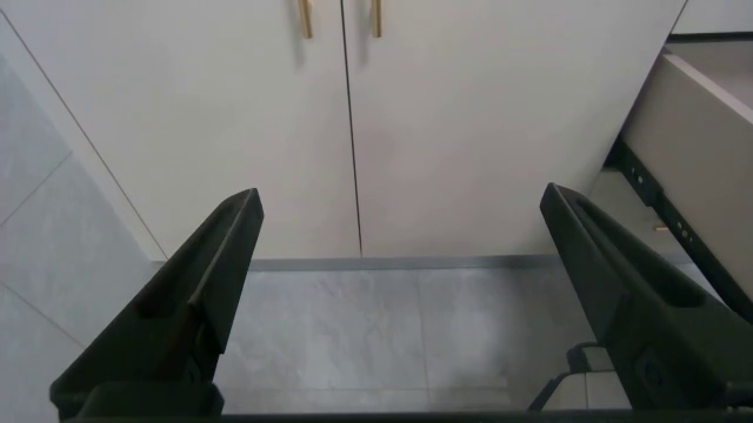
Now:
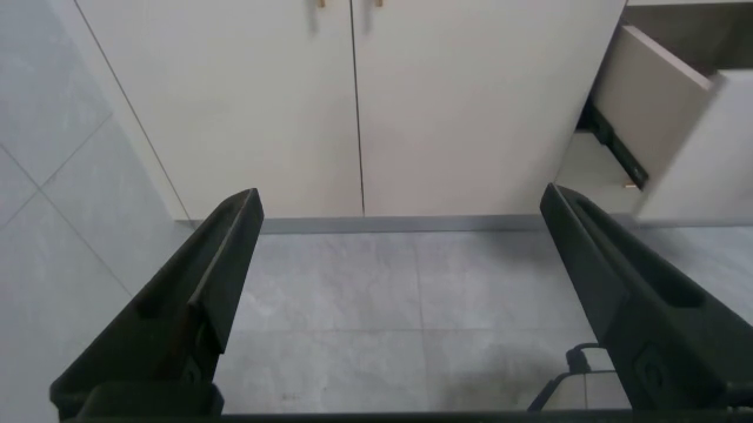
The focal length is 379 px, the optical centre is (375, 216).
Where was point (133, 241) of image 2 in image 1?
[100, 294]
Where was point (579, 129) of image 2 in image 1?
[608, 166]
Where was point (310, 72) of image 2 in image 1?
[297, 108]
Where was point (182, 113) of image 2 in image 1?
[152, 152]
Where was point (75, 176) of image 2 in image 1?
[21, 233]
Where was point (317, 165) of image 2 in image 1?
[308, 205]
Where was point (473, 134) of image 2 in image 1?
[486, 174]
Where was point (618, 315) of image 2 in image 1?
on the gripper
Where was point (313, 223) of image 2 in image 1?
[306, 261]
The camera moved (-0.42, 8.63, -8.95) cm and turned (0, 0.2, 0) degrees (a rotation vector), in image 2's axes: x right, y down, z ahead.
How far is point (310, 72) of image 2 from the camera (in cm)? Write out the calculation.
Same point in image 1: (297, 108)
Lens distortion: small
Without the rotation = (297, 108) rotated by (0, -0.2, 0) degrees = (296, 108)
Shift in y = 108 - 72 = 36 px
Pixels from centre = 108 - 216 = -108 px
Depth = (focal length · move down - pixels from centre · move ahead) / shift = (379 · 8.63 - (-108) · (-8.95)) / 36 = (3270.77 - 966.6) / 36 = 2304.17 / 36 = 64.0 cm
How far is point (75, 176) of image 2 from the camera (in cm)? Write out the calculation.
Same point in image 1: (21, 233)
Lens distortion: too large to triangulate
Depth by eye ≈ 58.3 cm
